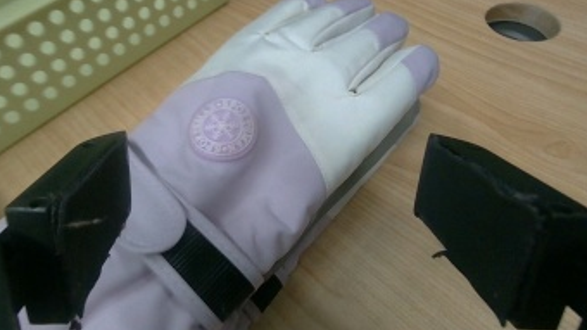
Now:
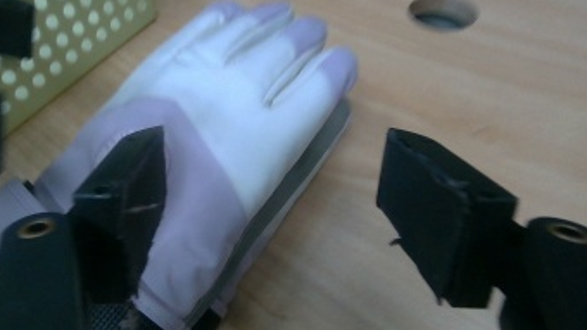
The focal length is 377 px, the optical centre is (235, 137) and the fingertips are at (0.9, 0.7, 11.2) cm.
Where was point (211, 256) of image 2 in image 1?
[292, 223]
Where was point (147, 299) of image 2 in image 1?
[235, 252]
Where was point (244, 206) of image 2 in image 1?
[325, 181]
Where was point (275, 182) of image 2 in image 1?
[355, 163]
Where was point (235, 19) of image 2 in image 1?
[319, 8]
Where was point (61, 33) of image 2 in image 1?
[144, 7]
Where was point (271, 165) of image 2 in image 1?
[354, 146]
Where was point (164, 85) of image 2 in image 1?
[254, 62]
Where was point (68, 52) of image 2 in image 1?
[147, 25]
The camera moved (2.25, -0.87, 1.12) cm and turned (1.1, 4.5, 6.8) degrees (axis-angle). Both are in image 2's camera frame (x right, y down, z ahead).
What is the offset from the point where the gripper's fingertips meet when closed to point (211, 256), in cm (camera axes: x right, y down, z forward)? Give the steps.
Same point in image 1: (292, 223)
Lens distortion: small
Without the rotation = (292, 223) rotated by (-1.1, -4.5, -6.8) degrees = (272, 224)
Disparity in x = 272 − 211 = 61 px
Pixels from centre = 272 − 235 = 37 px
Depth = (focal length × move right − pixels from centre × move ahead) ÷ disparity = (377 × 2.25 − 37 × 1.12) ÷ 61 = (848.25 − 41.44) ÷ 61 = 806.81 ÷ 61 = 13.2 cm
Right of the camera = (x − centre x) × depth ÷ focal length = (211 − 235) × 13.2 ÷ 377 = -0.8 cm
Down from the camera = (y − centre y) × depth ÷ focal length = (256 − 137) × 13.2 ÷ 377 = 4.2 cm
From the fingertips = (right, down, depth) − fingertips = (-0.8, 4.2, 13.2) − (0.9, 0.7, 11.2) = (-1.7, 3.5, 2.0) cm
Between the fingers? no
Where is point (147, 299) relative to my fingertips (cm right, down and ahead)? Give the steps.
Same point in image 1: (235, 252)
Lens distortion: small
Without the rotation = (235, 252) rotated by (-1.1, -4.5, -6.8) degrees = (219, 261)
Disparity in x = 219 − 147 = 72 px
Pixels from centre = 219 − 235 = -16 px
Depth = (focal length × move right − pixels from centre × move ahead) ÷ disparity = (377 × 2.25 − (-16) × 1.12) ÷ 72 = (848.25 − (-17.92)) ÷ 72 = 866.17 ÷ 72 = 12.0 cm
Right of the camera = (x − centre x) × depth ÷ focal length = (147 − 235) × 12.0 ÷ 377 = -2.8 cm
Down from the camera = (y − centre y) × depth ÷ focal length = (299 − 137) × 12.0 ÷ 377 = 5.2 cm
From the fingertips = (right, down, depth) − fingertips = (-2.8, 5.2, 12.0) − (0.9, 0.7, 11.2) = (-3.7, 4.5, 0.8) cm
Between the fingers? no
